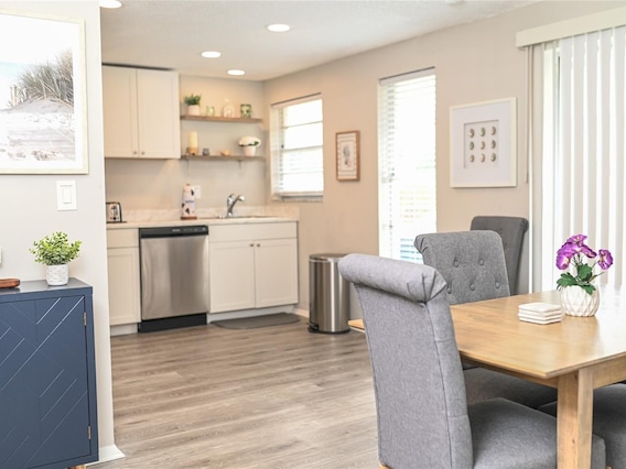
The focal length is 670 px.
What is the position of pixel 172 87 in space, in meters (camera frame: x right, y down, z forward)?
(-1.28, -1.34, 6.08)

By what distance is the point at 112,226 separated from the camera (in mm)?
5438

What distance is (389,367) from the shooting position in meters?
1.97

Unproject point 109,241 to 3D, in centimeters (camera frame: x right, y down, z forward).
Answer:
(-166, 6, 547)

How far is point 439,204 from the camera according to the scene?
4.73m

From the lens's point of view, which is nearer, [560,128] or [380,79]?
[560,128]

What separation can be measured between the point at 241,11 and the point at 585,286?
2.82 m

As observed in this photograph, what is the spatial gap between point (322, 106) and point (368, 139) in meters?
0.77

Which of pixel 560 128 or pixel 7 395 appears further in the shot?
pixel 560 128

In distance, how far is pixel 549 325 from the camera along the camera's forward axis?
7.18ft

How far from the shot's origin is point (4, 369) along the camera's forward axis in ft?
8.43

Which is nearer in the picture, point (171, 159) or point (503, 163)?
point (503, 163)

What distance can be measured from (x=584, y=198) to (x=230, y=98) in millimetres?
3929

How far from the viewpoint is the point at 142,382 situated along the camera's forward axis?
4.20m

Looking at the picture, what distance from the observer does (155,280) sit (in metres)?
5.70

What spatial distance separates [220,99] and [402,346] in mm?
5176

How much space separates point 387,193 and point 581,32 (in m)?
2.03

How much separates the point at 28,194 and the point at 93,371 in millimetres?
809

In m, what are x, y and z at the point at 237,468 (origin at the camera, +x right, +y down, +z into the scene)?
(-0.32, 1.00, 2.85)

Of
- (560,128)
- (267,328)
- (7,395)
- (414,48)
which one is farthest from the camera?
(267,328)

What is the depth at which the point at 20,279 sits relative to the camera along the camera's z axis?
2861mm

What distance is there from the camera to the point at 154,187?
6.33m

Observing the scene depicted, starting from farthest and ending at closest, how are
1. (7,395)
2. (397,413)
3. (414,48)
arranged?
(414,48), (7,395), (397,413)
